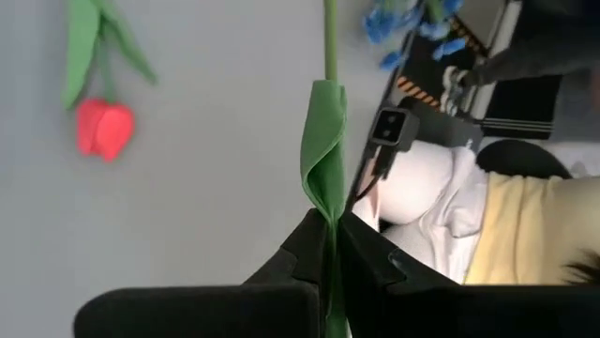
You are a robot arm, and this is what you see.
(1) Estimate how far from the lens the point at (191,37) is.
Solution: That's 260 mm.
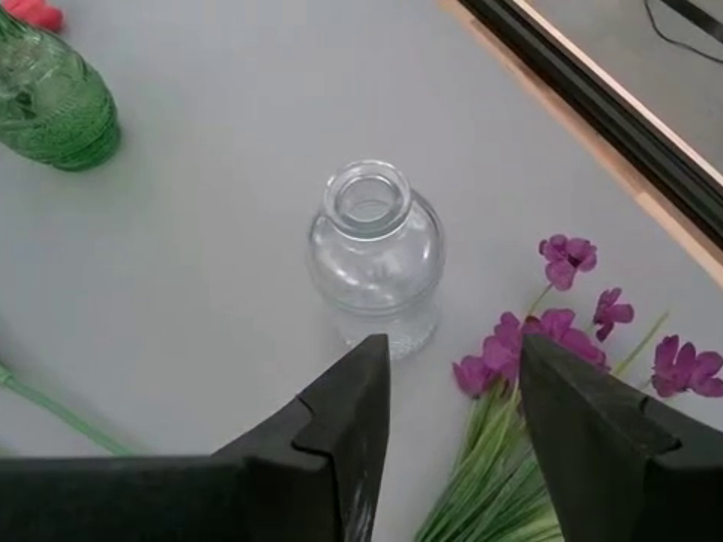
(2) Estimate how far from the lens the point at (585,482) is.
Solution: That's 70 mm.
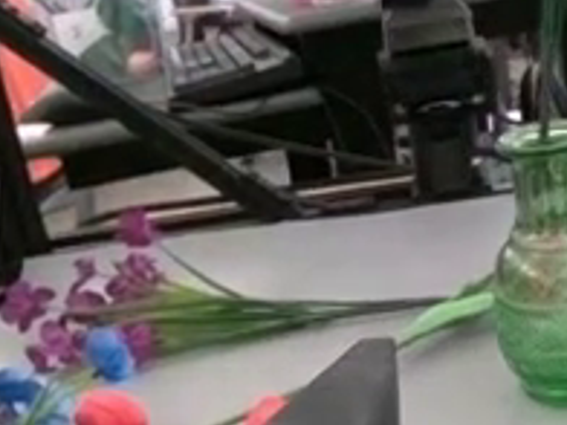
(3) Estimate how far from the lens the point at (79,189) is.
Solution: That's 1115 mm.
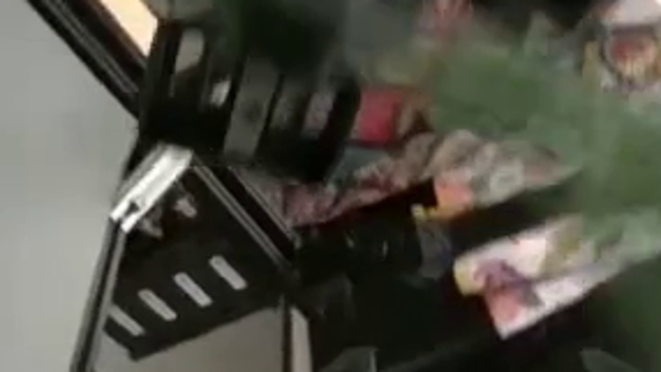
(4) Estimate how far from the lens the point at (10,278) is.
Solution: That's 444 mm.
